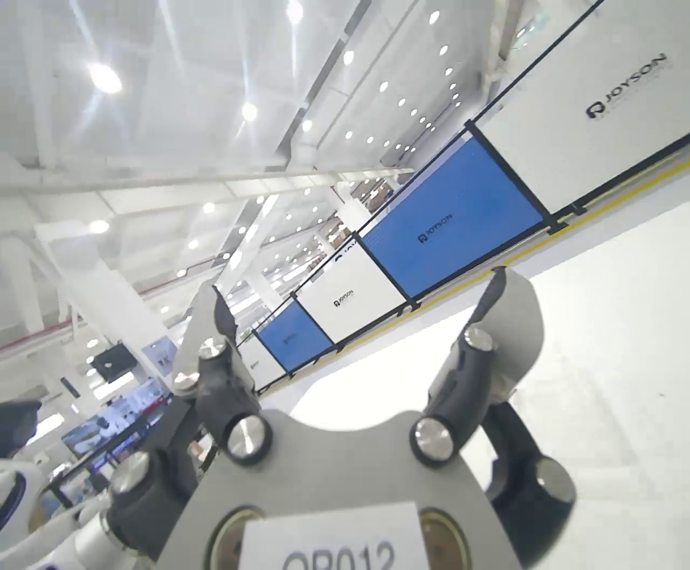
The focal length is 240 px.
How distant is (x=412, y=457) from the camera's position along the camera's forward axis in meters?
0.054

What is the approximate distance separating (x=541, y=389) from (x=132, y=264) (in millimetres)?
5415

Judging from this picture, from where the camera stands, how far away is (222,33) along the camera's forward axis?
100.39 inches

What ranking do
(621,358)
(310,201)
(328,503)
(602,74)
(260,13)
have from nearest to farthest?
(328,503) → (621,358) → (602,74) → (260,13) → (310,201)

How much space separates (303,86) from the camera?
3631 millimetres

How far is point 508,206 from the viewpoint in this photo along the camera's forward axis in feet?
5.609

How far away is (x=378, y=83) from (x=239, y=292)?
500.2 centimetres

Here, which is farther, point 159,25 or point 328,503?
point 159,25

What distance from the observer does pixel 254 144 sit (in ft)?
13.023

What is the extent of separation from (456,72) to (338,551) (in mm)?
6714

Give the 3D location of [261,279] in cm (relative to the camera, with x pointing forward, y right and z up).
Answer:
(526.0, -221.6, -27.6)

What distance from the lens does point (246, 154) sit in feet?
13.246

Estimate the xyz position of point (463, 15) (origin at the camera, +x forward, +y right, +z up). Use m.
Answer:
(4.177, 1.767, 4.374)

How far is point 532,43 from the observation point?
4096mm

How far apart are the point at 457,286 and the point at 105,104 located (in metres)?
3.903

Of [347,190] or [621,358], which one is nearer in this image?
[621,358]

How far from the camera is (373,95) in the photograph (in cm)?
453.2

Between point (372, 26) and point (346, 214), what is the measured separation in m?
3.083

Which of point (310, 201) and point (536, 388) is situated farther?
point (310, 201)

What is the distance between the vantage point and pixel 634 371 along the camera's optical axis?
220mm

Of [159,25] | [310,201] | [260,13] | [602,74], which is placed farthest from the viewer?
[310,201]

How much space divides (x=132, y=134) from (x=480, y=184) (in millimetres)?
3813

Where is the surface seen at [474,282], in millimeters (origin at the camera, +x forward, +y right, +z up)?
(1940, 908, -124)
